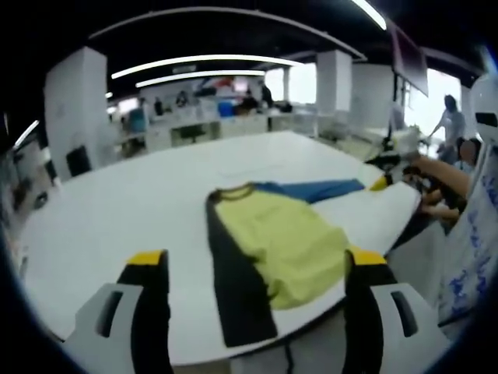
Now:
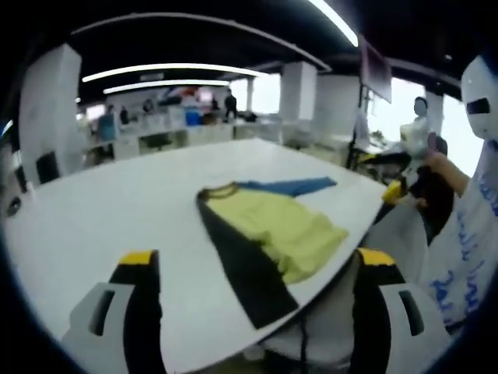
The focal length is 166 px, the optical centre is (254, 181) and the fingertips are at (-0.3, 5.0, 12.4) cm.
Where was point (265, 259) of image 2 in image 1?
[257, 278]
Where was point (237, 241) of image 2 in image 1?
[231, 254]
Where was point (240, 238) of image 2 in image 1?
[235, 251]
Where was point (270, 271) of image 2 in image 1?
[259, 292]
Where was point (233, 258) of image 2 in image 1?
[225, 271]
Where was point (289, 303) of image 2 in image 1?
[268, 330]
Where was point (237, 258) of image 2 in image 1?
[229, 272]
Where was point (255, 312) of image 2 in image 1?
[231, 331]
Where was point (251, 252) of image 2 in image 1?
[242, 269]
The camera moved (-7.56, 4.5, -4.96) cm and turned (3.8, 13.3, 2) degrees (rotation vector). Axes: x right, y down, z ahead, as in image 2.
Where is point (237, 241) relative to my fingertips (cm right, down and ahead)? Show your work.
Same point in image 1: (231, 254)
Lens distortion: small
Without the rotation = (231, 254) rotated by (-3.8, -13.3, -2) degrees = (191, 274)
Parallax in x = 191 - 237 = -46 px
Pixels from centre = 191 - 254 = -63 px
Depth = (focal length * move right - pixels from centre * move ahead) / parallax = (166 * (-7.56) - (-63) * (-4.96)) / (-46) = (-1254.96 - 312.48) / (-46) = -1567.44 / (-46) = 34.1 cm
Right of the camera ≈ -3.7 cm
Down from the camera ≈ 12.8 cm
From the fingertips = (right, down, depth) - fingertips = (-3.7, 12.8, 34.1) - (-0.3, 5.0, 12.4) = (-3.4, 7.8, 21.7) cm
Between the fingers? no
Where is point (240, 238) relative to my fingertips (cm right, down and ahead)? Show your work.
Same point in image 1: (235, 251)
Lens distortion: small
Without the rotation = (235, 251) rotated by (-3.8, -13.3, -2) degrees = (196, 270)
Parallax in x = 196 - 240 = -44 px
Pixels from centre = 196 - 254 = -58 px
Depth = (focal length * move right - pixels from centre * move ahead) / parallax = (166 * (-7.56) - (-58) * (-4.96)) / (-44) = (-1254.96 - 287.68) / (-44) = -1542.64 / (-44) = 35.1 cm
Right of the camera ≈ -3.3 cm
Down from the camera ≈ 12.5 cm
From the fingertips = (right, down, depth) - fingertips = (-3.3, 12.5, 35.1) - (-0.3, 5.0, 12.4) = (-3.0, 7.5, 22.7) cm
Between the fingers? no
